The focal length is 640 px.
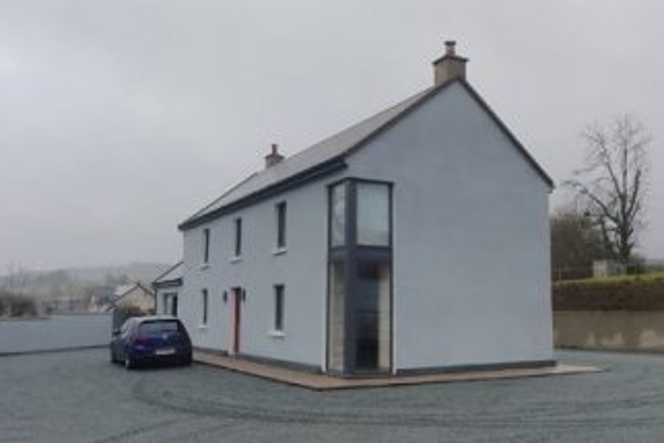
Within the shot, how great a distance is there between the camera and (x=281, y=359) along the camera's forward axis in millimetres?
18773

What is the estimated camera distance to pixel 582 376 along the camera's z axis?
54.0ft

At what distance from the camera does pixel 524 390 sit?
13598mm

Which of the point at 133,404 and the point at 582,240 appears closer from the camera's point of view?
the point at 133,404

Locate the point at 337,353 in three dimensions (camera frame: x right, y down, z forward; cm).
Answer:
(14, 340, 1632)

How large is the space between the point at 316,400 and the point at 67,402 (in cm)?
505

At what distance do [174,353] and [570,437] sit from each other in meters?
14.2

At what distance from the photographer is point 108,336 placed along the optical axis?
117 feet

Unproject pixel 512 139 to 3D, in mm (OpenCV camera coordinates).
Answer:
(5387, -2444, 18894)

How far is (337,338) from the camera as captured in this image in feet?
53.8

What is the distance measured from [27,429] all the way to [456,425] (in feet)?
22.1

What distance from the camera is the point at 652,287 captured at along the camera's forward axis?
2667 centimetres

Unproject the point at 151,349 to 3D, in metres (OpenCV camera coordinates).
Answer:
(-5.50, 3.92, 19.57)

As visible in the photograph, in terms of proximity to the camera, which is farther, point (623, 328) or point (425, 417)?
point (623, 328)

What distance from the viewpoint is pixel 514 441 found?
27.2 ft

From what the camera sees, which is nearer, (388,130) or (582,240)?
(388,130)

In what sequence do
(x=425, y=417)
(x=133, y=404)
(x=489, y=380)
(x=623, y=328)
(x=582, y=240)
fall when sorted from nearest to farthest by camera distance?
(x=425, y=417) < (x=133, y=404) < (x=489, y=380) < (x=623, y=328) < (x=582, y=240)

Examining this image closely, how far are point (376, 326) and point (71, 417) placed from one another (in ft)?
25.2

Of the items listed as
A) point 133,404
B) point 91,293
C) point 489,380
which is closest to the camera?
point 133,404

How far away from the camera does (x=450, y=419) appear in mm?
10186

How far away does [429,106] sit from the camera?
1778 cm

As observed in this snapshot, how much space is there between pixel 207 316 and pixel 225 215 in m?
4.41

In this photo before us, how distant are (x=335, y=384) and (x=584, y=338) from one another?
18.1 meters
